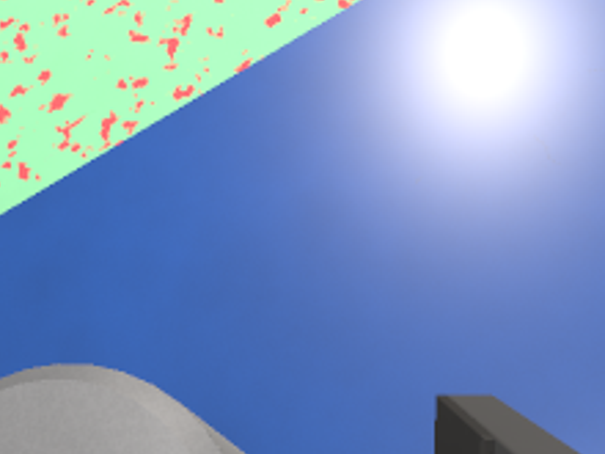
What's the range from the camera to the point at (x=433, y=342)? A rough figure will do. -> About 257 millimeters.
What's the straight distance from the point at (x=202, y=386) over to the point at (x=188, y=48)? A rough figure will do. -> ~126 millimeters
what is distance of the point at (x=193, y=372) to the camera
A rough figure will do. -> Roughly 265 millimeters from the viewpoint.
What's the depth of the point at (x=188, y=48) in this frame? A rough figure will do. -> I'd estimate 317 millimeters.
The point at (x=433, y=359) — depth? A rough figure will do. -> Around 255 millimeters.
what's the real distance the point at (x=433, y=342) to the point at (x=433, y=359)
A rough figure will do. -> They're about 5 millimeters apart.
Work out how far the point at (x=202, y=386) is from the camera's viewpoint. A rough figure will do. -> Around 263 millimeters.
